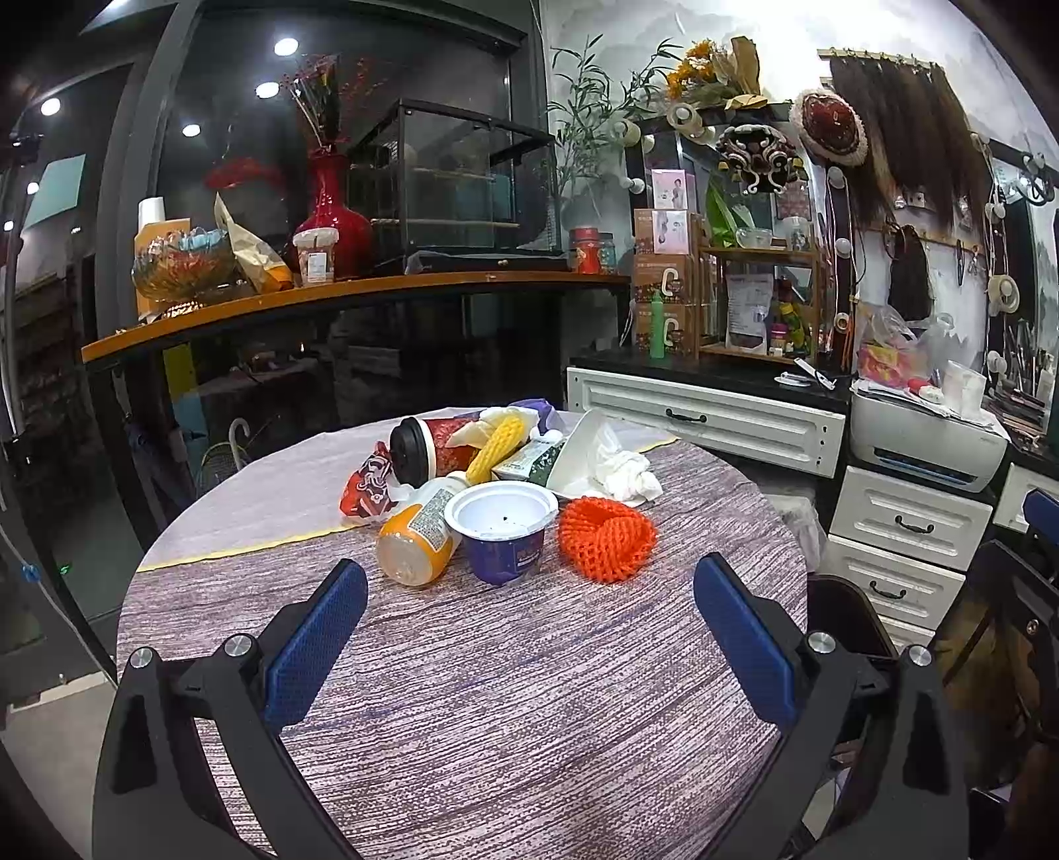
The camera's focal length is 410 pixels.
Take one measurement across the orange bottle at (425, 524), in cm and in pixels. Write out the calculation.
Real size ≈ 5.7 cm
Endpoints: (399, 509), (458, 544)
Size in pixels = √((458 - 399)² + (544 - 509)²) = 69 px
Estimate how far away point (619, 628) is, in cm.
26.9
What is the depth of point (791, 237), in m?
0.78
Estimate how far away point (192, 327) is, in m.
0.50
